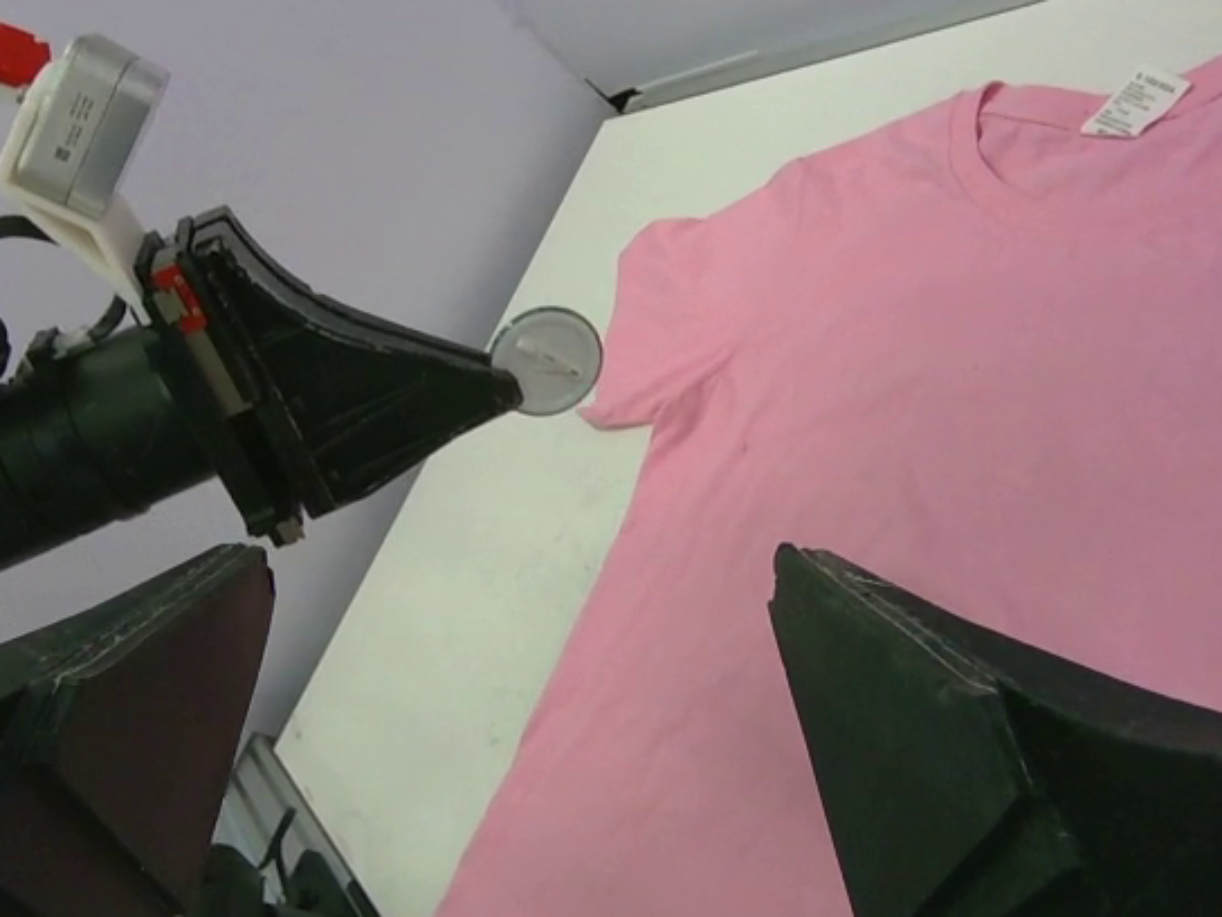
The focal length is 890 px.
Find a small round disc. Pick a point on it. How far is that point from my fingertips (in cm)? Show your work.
Where the fingertips would meet: pixel (505, 528), depth ≈ 14.9 cm
Small round disc: pixel (551, 347), depth ≈ 32.0 cm
Ahead = object depth − fingertip depth = 32.0 − 14.9 = 17.1 cm
Right of the fingertips ≈ 1.3 cm
Down from the fingertips ≈ -4.4 cm
Total distance = √(ahead² + right² + down²) = √(17.1² + 1.3² + (-4.4)²) = 17.7 cm
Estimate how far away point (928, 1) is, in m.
0.62
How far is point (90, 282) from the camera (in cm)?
72.2
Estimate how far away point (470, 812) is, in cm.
56.9
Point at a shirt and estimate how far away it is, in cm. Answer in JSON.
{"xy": [944, 362], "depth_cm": 46.3}
